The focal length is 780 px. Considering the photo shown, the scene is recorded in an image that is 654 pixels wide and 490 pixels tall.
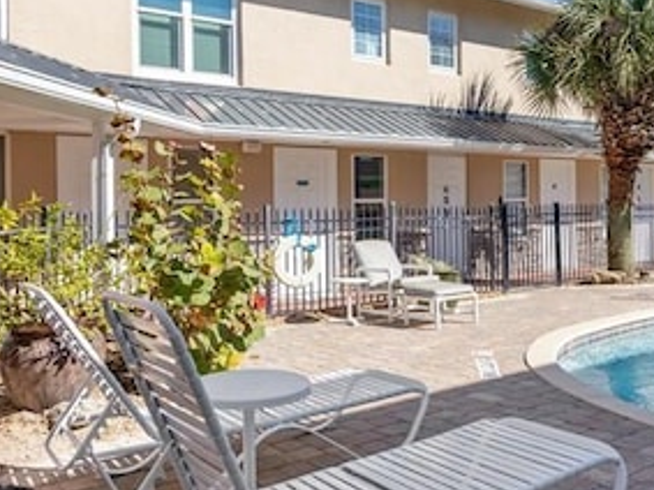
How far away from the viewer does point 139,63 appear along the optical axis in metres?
12.6

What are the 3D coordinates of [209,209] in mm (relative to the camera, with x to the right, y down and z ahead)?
(-994, -302, 6525)

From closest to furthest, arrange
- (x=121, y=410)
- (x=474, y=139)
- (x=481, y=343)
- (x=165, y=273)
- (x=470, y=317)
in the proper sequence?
1. (x=121, y=410)
2. (x=165, y=273)
3. (x=481, y=343)
4. (x=470, y=317)
5. (x=474, y=139)

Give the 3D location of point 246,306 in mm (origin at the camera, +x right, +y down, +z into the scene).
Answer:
(-650, 491, 6211)

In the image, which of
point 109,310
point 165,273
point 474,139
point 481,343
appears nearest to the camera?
point 109,310

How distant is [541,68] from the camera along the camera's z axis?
14772mm

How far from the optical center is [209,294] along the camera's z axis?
5957mm

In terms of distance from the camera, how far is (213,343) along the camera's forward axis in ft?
19.9

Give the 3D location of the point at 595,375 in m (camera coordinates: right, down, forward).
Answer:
(2.91, 1.42, 8.47)

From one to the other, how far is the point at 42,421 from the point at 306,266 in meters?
6.23

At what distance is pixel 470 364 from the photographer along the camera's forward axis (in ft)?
25.0

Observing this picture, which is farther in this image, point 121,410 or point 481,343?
point 481,343

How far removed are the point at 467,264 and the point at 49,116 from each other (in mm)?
8358

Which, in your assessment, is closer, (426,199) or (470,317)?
(470,317)

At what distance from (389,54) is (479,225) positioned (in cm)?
389

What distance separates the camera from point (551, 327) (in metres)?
9.89

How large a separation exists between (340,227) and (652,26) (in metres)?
6.62

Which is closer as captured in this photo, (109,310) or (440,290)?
(109,310)

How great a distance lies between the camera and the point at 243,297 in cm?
618

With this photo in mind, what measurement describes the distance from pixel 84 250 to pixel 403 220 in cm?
842

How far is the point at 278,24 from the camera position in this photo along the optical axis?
1405 cm

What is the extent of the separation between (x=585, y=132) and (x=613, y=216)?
4467 mm

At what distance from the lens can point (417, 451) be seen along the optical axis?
3.49 meters
